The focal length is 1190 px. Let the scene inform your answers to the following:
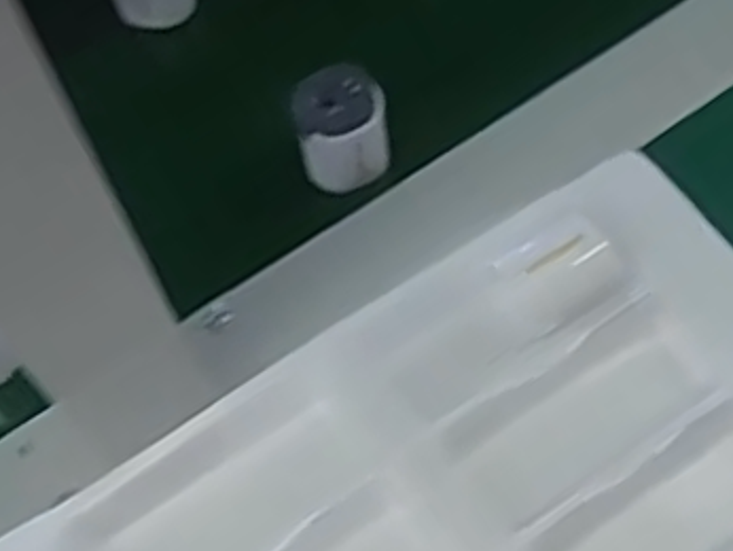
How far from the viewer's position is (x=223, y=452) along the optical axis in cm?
38.0

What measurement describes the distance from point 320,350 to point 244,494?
0.05 m

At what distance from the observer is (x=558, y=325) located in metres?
0.39

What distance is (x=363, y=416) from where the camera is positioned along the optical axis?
0.38 m

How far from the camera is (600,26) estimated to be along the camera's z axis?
1.04 m

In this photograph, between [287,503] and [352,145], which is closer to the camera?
[287,503]

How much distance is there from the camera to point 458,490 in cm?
36.6

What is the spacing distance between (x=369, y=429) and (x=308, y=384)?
26 mm

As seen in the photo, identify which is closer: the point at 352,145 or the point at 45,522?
the point at 45,522

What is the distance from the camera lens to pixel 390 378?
0.38 meters

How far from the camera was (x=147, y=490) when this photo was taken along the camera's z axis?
37.4cm

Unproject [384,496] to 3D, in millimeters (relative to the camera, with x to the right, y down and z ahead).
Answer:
(6, 69, 369)

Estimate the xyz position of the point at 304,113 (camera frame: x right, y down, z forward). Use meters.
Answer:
(-0.021, -0.056, 0.417)

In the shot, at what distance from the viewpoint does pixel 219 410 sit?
1.265 ft

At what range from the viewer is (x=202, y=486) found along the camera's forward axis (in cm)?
37.6

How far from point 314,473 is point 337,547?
2.5 centimetres

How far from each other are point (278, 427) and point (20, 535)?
8.3 centimetres

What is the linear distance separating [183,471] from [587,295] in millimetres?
141

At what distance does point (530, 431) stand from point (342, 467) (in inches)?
2.39

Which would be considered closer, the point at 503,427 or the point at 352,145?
the point at 503,427

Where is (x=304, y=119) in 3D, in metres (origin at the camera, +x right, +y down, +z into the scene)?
(-0.021, -0.054, 0.416)
